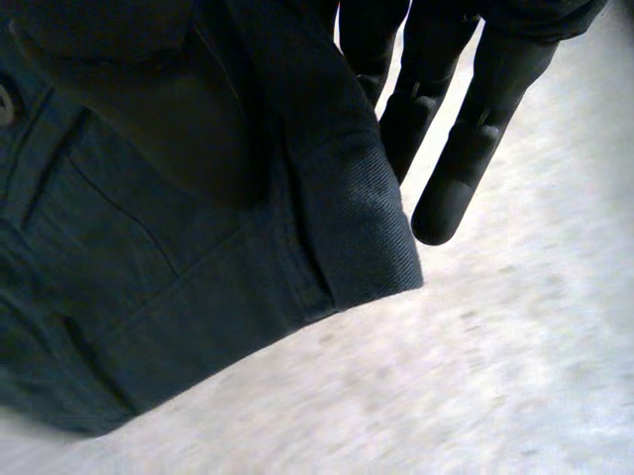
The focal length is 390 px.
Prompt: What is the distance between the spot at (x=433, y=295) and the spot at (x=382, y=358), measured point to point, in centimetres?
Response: 14.2

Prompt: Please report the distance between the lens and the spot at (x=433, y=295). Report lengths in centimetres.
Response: 65.8

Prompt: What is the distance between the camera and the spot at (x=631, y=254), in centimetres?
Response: 85.1

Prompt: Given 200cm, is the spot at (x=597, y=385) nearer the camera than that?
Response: Yes.

